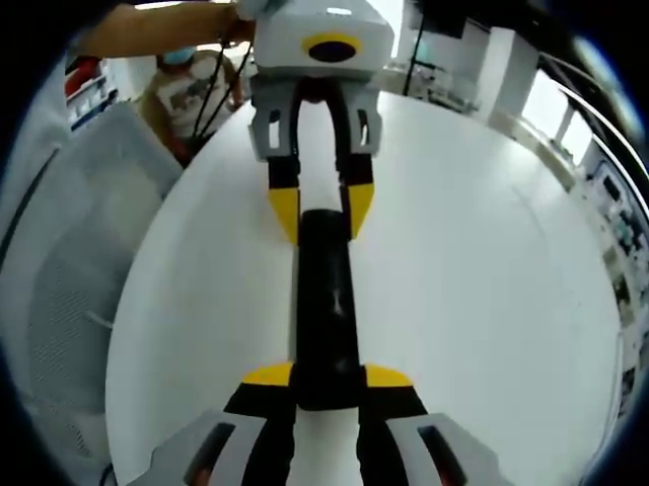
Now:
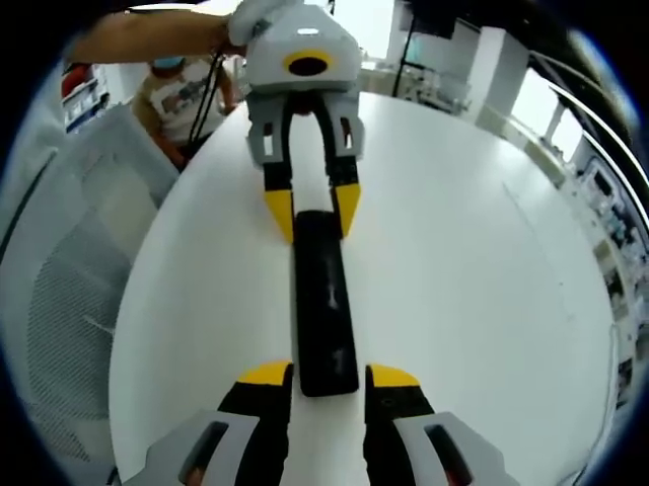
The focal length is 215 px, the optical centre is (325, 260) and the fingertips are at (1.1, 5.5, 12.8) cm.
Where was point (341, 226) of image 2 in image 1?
[350, 227]
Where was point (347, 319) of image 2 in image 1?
[352, 322]
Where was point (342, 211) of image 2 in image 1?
[353, 211]
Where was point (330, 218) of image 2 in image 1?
[338, 218]
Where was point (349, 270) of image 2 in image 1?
[356, 273]
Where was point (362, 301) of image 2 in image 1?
[367, 304]
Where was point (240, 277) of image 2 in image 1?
[241, 279]
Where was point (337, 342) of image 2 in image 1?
[341, 345]
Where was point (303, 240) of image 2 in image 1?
[308, 240]
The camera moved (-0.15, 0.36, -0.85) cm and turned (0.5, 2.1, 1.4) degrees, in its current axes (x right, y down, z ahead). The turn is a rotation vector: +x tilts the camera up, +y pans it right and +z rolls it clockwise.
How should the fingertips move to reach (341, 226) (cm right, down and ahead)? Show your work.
Match in image 1: (350, 227)
Lens distortion: small
With the camera's turn undone = (350, 227) rotated by (-0.5, -2.1, -1.4) degrees = (341, 229)
Parallax in y = 229 - 226 = 3 px, too small to triangulate
Depth by eye ≈ 18.4 cm
Right of the camera = (x - centre x) × depth / focal length = (341 - 325) × 18.4 / 215 = 1.4 cm
Down from the camera = (y - centre y) × depth / focal length = (226 - 260) × 18.4 / 215 = -2.9 cm
From the fingertips = (right, down, depth) - fingertips = (1.4, -2.9, 18.4) - (1.1, 5.5, 12.8) = (0.3, -8.4, 5.6) cm
Between the fingers? no
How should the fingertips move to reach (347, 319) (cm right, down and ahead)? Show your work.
Match in image 1: (352, 322)
Lens distortion: small
With the camera's turn undone = (352, 322) rotated by (-0.5, -2.1, -1.4) degrees = (346, 323)
Parallax in y = 323 - 319 = 4 px, too small to triangulate
Depth by eye ≈ 14.7 cm
Right of the camera ≈ 1.5 cm
Down from the camera ≈ 4.2 cm
From the fingertips = (right, down, depth) - fingertips = (1.5, 4.2, 14.7) - (1.1, 5.5, 12.8) = (0.4, -1.3, 1.9) cm
Between the fingers? no
